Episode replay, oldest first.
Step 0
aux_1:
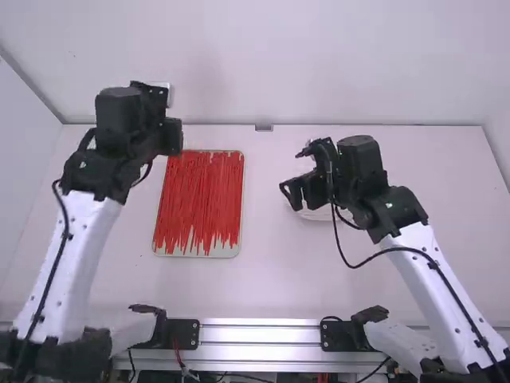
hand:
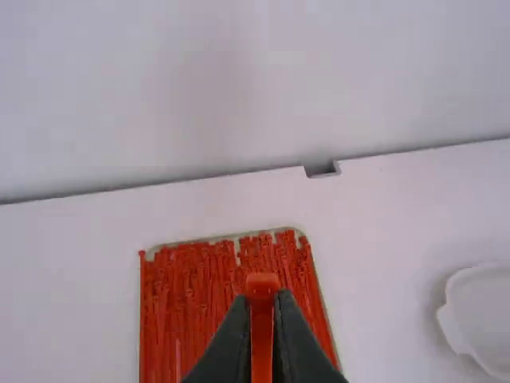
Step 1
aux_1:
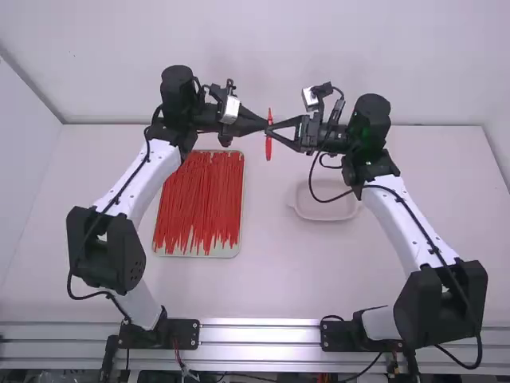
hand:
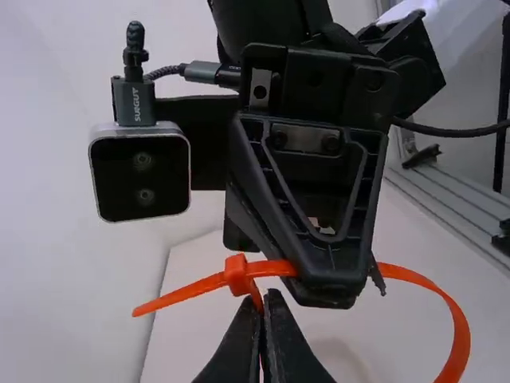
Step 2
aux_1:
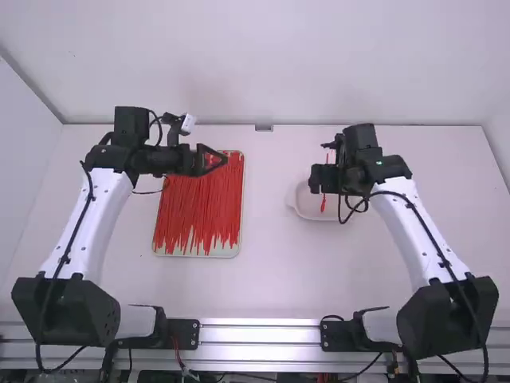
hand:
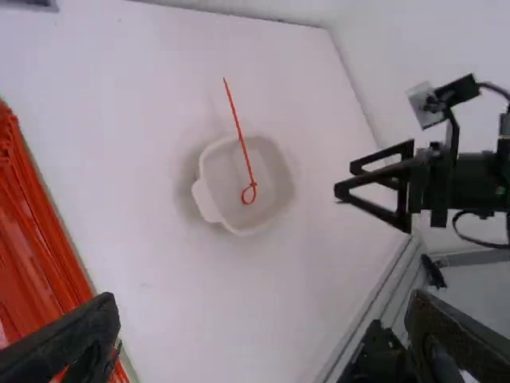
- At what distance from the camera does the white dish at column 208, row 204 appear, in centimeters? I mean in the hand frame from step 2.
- The white dish at column 208, row 204 sits 40.9 centimeters from the camera.
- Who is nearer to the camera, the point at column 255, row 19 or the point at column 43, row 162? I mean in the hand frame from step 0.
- Comparing how far the point at column 255, row 19 and the point at column 43, row 162 are from the camera, the nearer is the point at column 255, row 19.
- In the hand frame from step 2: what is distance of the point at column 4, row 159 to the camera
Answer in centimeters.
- In camera coordinates, the point at column 4, row 159 has a depth of 29.3 centimeters.
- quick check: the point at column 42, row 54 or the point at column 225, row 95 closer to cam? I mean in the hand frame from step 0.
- Between the point at column 42, row 54 and the point at column 225, row 95, the one more in the foreground is the point at column 42, row 54.
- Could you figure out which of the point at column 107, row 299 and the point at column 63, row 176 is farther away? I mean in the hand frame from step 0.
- Ranking the point at column 107, row 299 and the point at column 63, row 176 by depth, the farther comes out as the point at column 63, row 176.
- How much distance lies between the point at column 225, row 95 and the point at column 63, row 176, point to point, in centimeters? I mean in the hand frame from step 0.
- The distance of the point at column 225, row 95 from the point at column 63, row 176 is about 31.1 centimeters.
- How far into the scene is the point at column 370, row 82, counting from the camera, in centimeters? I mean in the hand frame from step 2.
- The z-distance from the camera to the point at column 370, row 82 is 92.3 centimeters.
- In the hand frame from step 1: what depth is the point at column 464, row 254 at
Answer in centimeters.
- Relative to the camera, the point at column 464, row 254 sits at a depth of 57.4 centimeters.
